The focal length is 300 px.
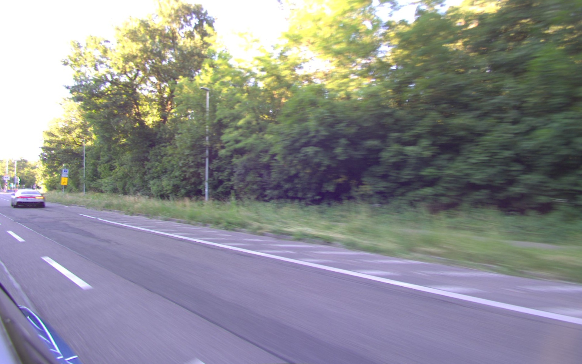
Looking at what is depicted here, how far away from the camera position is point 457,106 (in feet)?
42.7

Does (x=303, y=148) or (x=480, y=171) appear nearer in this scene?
(x=480, y=171)

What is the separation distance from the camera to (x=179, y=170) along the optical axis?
25.1 meters

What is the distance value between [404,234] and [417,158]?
428cm

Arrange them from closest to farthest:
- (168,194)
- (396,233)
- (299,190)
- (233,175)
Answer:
(396,233) < (299,190) < (233,175) < (168,194)

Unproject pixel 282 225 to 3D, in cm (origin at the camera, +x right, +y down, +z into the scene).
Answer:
(-16, 157, 1088)

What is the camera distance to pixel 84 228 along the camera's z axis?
11.7 metres

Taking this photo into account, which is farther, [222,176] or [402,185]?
[222,176]

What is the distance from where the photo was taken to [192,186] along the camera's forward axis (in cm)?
2469

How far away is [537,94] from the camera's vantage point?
11.5 metres

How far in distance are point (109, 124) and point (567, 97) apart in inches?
1323

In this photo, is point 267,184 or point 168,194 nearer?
point 267,184

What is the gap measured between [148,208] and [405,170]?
14542mm

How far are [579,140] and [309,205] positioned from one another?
40.4ft

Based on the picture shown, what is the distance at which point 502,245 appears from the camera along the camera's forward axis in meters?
7.20

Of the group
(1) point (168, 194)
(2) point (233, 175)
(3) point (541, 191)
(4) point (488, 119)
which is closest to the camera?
(3) point (541, 191)

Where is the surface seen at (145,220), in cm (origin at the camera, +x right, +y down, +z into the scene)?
(-737, 200, 1574)

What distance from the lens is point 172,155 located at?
30.1 metres

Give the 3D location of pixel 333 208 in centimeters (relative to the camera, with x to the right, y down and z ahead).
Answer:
(234, 134, 1508)

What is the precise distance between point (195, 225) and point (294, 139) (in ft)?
19.8

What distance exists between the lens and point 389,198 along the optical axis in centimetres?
1368

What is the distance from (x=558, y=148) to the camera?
925cm

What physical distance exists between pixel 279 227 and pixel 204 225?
4.27 metres
